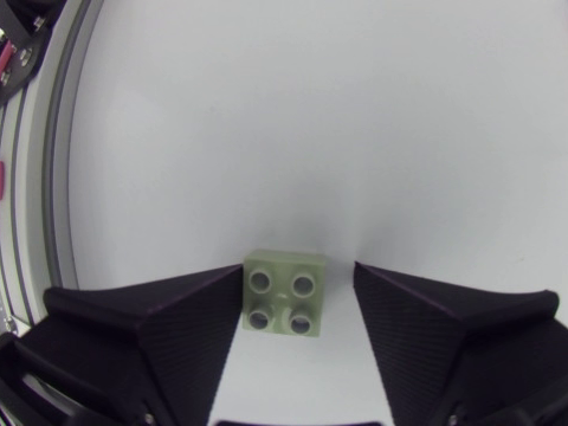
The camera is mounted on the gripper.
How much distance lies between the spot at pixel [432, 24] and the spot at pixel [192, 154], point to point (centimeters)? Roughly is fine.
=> 15 cm
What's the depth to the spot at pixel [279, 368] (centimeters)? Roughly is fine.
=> 12 cm
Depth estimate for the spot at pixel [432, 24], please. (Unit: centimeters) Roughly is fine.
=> 10 cm
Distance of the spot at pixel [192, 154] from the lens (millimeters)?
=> 123 mm
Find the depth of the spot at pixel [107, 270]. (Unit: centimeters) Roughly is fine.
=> 13 cm
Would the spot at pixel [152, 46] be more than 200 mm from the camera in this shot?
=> No
